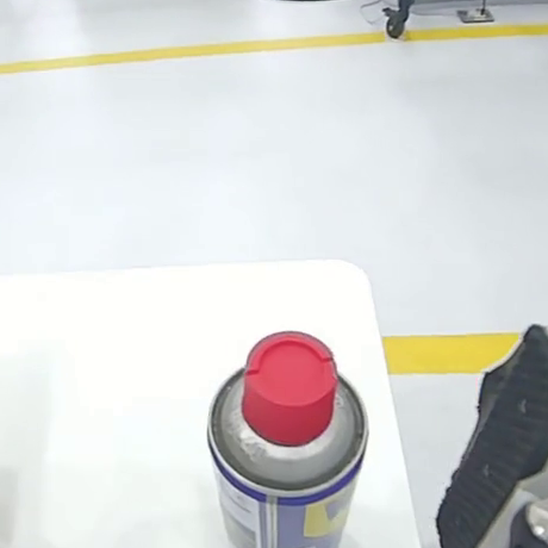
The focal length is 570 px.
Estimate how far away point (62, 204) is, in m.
1.630
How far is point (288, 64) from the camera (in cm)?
199.2
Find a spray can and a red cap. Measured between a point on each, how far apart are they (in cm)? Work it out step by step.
Spray can: at (286, 422), depth ≈ 20.0 cm
Red cap: at (291, 373), depth ≈ 19.9 cm
Offset in the image plane ≈ 1.7 cm
Depth offset = 20.0 - 19.9 = 0.1 cm
Total distance = √(offset in the image plane² + depth offset²) = √(1.7² + 0.1²) = 1.7 cm
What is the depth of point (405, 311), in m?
1.243
